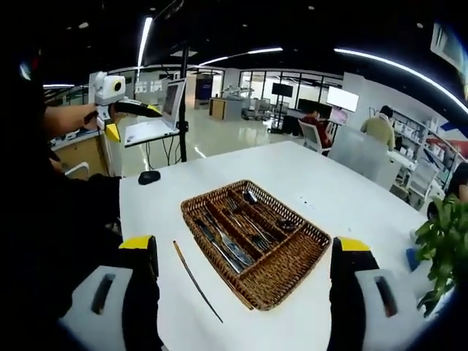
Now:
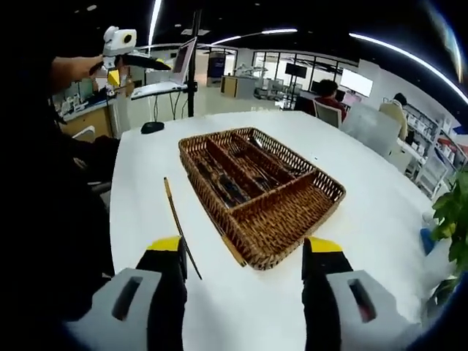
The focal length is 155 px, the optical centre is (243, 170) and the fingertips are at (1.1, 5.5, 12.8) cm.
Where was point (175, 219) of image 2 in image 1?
[193, 281]
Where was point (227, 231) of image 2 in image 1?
[236, 287]
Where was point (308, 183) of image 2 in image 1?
[299, 233]
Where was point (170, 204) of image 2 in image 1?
[185, 267]
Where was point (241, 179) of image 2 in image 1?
[242, 241]
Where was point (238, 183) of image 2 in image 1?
[239, 242]
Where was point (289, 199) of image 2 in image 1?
[282, 252]
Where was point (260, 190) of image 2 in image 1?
[259, 252]
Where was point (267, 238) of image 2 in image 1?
[267, 287]
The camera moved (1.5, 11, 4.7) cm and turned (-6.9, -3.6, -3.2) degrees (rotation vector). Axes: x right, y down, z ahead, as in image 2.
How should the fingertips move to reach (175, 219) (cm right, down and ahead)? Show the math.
In image 1: (193, 281)
Lens distortion: too large to triangulate
Estimated depth ≈ 24.4 cm
Right of the camera ≈ -12.1 cm
Down from the camera ≈ 8.7 cm
From the fingertips = (right, down, depth) - fingertips = (-12.1, 8.7, 24.4) - (1.1, 5.5, 12.8) = (-13.2, 3.2, 11.6) cm
Would the fingertips close on that exact spot? no
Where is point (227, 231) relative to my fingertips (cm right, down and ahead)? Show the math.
In image 1: (236, 287)
Lens distortion: too large to triangulate
Estimated depth ≈ 22.8 cm
Right of the camera ≈ -2.5 cm
Down from the camera ≈ 9.6 cm
From the fingertips = (right, down, depth) - fingertips = (-2.5, 9.6, 22.8) - (1.1, 5.5, 12.8) = (-3.6, 4.1, 10.0) cm
Would the fingertips close on that exact spot? no
